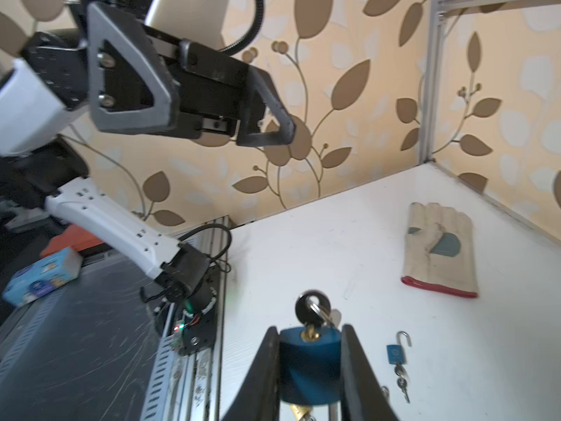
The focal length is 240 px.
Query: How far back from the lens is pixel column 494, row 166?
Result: About 54.2 centimetres from the camera.
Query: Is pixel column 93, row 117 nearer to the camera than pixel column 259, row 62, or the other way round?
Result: Pixel column 93, row 117 is nearer.
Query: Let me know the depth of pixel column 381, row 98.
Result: I'd say 69.1 centimetres.
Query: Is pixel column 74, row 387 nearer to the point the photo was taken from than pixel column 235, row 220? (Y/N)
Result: Y
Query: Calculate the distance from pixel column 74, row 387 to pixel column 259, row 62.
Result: 75.5 centimetres
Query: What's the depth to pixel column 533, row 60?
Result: Depth: 39.6 centimetres.
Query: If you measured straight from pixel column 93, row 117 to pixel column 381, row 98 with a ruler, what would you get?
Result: Roughly 73.5 centimetres in a straight line.
